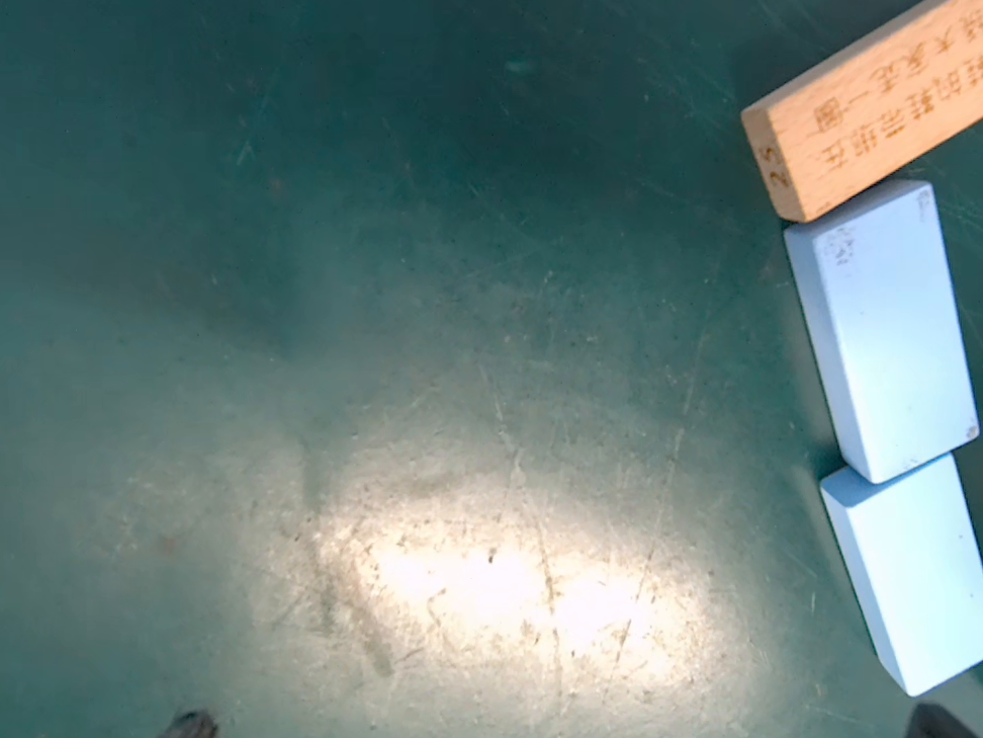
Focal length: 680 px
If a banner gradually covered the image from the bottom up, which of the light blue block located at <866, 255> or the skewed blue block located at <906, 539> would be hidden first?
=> the skewed blue block
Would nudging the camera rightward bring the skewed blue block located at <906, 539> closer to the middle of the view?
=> yes
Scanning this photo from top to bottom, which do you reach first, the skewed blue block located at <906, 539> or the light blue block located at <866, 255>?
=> the light blue block
